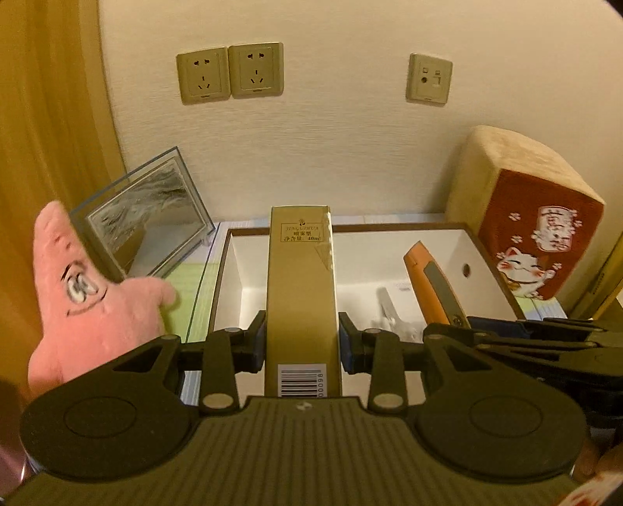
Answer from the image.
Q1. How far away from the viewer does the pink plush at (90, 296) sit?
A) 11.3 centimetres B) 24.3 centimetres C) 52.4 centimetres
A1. B

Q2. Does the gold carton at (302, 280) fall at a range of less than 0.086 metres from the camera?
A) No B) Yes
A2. A

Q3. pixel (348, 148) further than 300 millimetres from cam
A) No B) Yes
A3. B

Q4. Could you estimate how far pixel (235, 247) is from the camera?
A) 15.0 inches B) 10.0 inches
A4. A

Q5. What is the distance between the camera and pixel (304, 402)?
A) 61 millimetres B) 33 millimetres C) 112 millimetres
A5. A

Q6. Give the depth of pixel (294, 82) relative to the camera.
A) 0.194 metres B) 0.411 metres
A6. B

